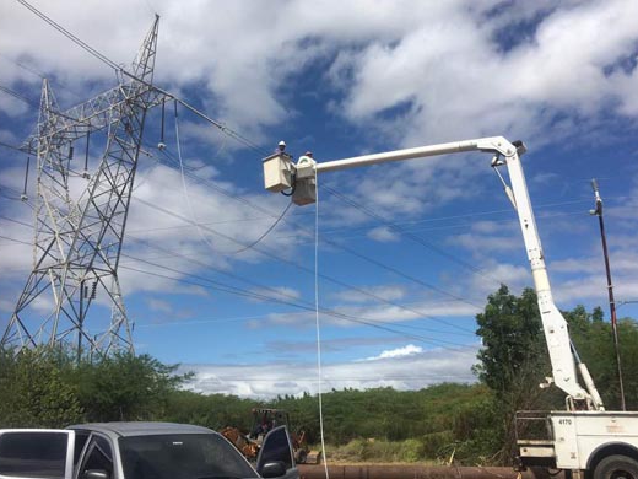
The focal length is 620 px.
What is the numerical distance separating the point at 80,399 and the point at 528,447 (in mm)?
16467

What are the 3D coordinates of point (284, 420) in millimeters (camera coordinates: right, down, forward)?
(-1418, 7314, 25226)

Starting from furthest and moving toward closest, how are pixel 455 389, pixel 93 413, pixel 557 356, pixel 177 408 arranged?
pixel 455 389
pixel 177 408
pixel 93 413
pixel 557 356

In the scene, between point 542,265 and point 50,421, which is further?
point 50,421

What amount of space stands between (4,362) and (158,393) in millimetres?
6367

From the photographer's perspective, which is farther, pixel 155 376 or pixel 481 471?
pixel 155 376

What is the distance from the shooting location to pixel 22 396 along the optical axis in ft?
66.2

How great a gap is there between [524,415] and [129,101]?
20987mm

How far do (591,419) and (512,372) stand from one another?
49.4 feet

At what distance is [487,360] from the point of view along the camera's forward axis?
3152 cm

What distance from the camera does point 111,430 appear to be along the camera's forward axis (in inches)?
284

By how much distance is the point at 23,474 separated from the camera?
7.30 m

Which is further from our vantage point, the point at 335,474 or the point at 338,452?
the point at 338,452

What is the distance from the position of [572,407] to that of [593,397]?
1.78ft

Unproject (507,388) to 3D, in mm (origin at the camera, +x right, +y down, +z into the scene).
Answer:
(8230, 6516, 27499)

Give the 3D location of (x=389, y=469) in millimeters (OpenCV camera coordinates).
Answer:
(2373, 7751, 21105)

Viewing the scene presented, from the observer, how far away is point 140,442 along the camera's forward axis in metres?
6.93

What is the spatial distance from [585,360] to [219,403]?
23227 millimetres

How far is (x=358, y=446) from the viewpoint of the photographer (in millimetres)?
34589

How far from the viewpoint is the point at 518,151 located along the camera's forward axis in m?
15.1

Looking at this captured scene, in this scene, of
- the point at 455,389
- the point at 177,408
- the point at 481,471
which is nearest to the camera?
the point at 481,471

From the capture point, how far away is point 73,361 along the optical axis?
25334 mm

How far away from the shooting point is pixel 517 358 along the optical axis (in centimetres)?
3067
